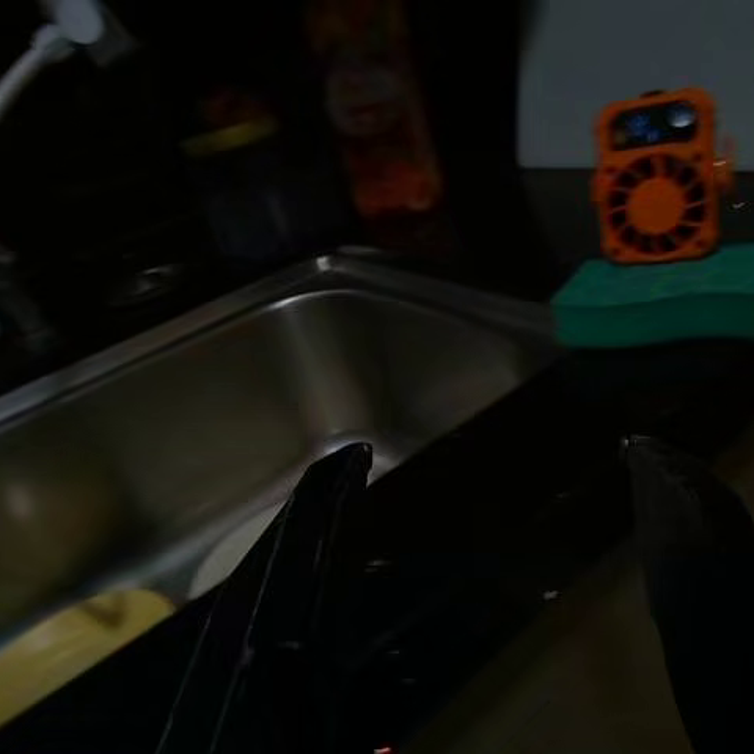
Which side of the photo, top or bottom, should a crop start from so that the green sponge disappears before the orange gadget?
bottom
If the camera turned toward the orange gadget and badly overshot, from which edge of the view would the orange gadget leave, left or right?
left
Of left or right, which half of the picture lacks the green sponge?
left
